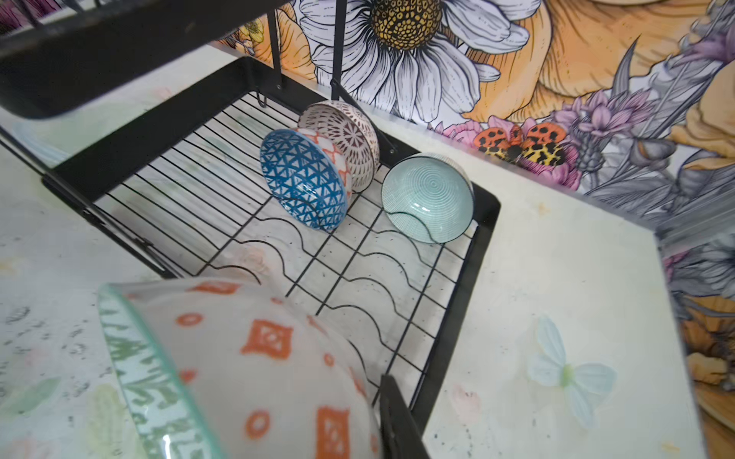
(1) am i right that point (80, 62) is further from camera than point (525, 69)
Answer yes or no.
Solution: no
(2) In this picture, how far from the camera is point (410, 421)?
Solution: 0.071 m
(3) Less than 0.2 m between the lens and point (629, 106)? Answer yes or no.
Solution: no
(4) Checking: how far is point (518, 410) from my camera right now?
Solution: 0.283 m
